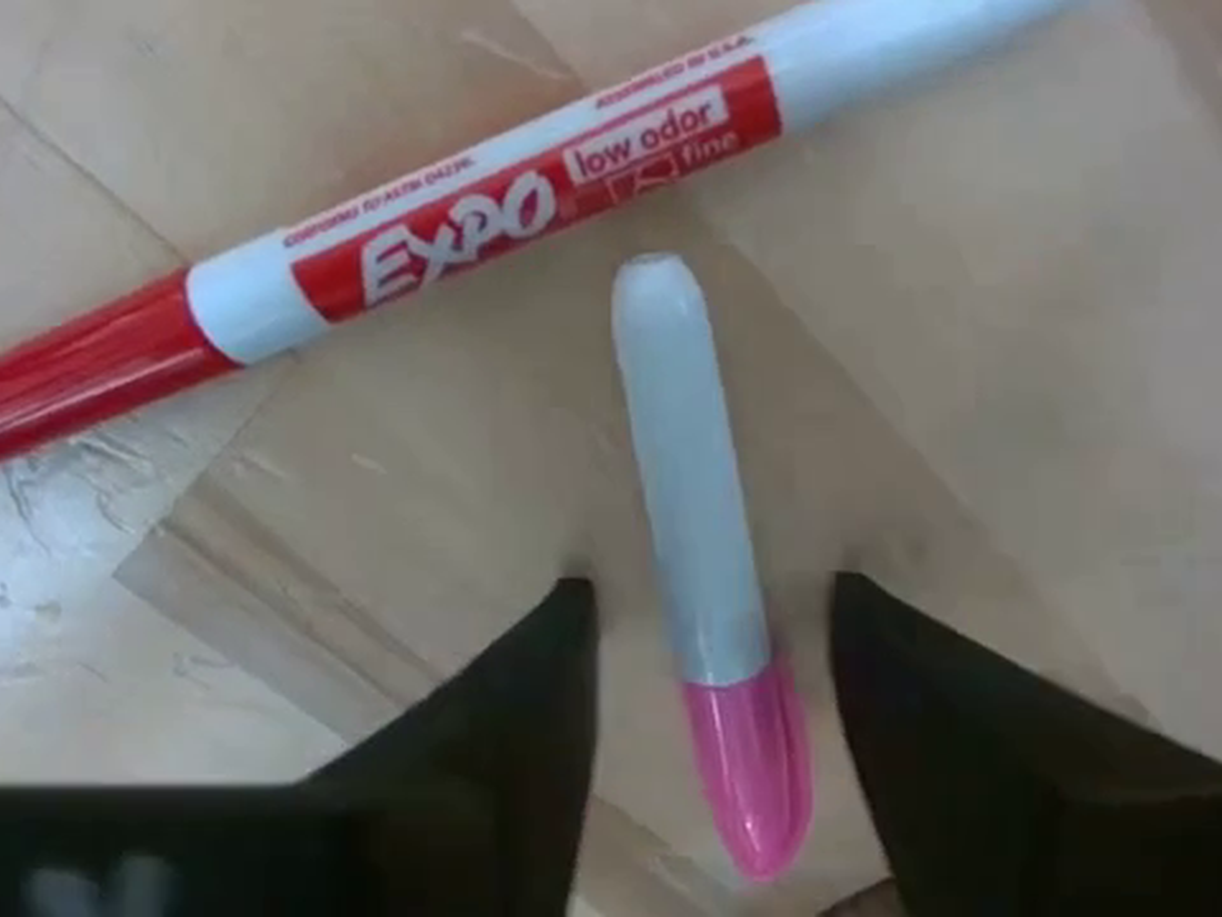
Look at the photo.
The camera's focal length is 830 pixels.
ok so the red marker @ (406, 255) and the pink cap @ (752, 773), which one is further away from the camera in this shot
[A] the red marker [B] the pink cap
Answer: B
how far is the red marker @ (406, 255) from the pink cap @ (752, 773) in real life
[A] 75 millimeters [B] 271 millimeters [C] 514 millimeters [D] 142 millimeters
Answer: A
